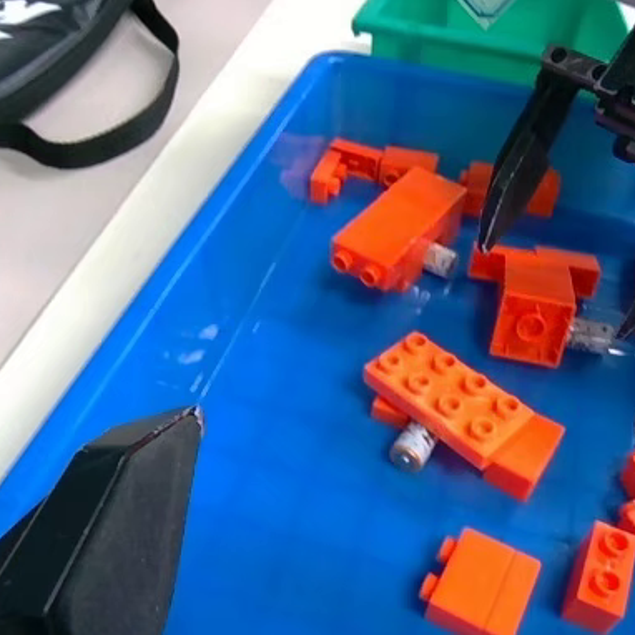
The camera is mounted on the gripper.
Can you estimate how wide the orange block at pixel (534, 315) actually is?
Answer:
2.9 cm.
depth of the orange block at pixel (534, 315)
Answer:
26.6 cm.
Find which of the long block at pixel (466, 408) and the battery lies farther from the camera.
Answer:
The battery.
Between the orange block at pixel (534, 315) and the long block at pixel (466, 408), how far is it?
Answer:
5.5 cm.
